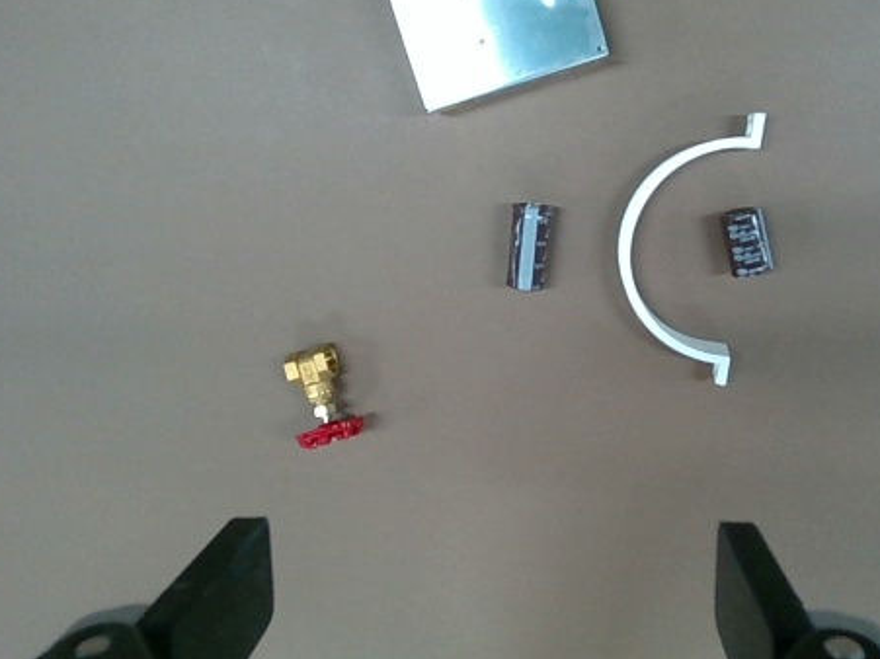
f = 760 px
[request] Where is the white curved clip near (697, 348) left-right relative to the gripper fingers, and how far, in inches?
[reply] 5 in to the right
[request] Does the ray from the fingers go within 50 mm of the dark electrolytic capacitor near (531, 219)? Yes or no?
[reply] no
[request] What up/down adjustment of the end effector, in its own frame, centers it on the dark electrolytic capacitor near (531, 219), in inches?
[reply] 3 in up
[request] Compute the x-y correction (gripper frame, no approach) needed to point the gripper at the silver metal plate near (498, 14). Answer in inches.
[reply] 1 in to the left / 8 in up
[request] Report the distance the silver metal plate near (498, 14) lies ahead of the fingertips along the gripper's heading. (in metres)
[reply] 0.36 m
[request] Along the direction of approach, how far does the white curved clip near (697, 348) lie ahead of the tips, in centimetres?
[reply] 40 cm
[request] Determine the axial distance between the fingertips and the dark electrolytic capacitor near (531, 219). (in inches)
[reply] 15 in
